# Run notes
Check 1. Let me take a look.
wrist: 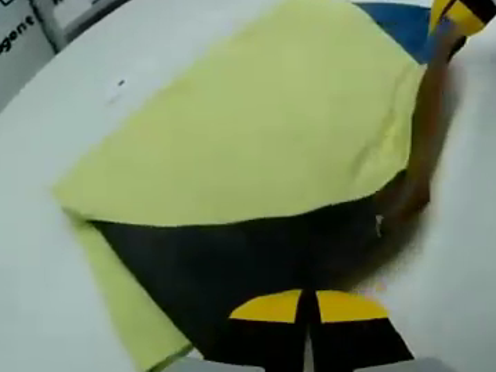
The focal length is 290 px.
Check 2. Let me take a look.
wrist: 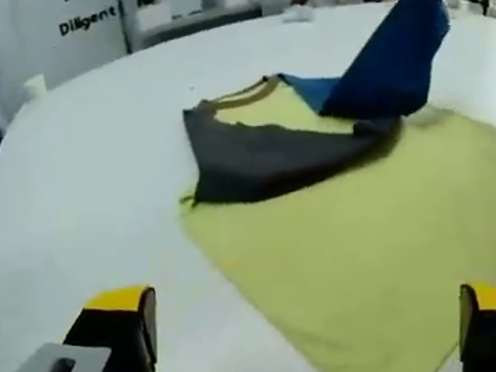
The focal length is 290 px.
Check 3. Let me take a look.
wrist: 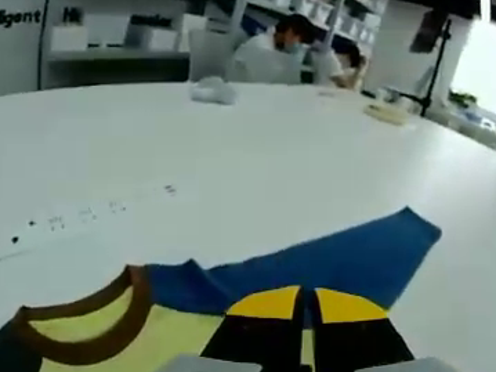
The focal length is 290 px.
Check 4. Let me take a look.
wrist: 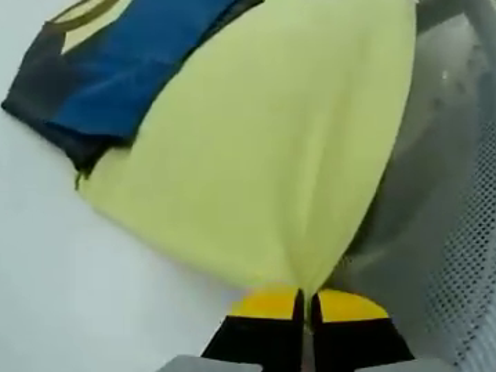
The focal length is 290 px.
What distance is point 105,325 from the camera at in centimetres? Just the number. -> 19.2
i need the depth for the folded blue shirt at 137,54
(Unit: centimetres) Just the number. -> 27.0
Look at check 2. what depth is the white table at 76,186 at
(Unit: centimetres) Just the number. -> 33.8
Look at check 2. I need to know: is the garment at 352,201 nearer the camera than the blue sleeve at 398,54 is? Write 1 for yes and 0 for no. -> 1
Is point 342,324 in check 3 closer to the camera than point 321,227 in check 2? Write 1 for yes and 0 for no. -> 1
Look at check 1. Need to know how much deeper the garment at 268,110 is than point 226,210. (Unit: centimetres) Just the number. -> 4.2
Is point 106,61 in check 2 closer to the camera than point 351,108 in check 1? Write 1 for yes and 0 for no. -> 0
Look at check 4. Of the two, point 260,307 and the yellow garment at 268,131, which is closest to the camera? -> point 260,307
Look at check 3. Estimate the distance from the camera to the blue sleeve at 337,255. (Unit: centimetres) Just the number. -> 33.5
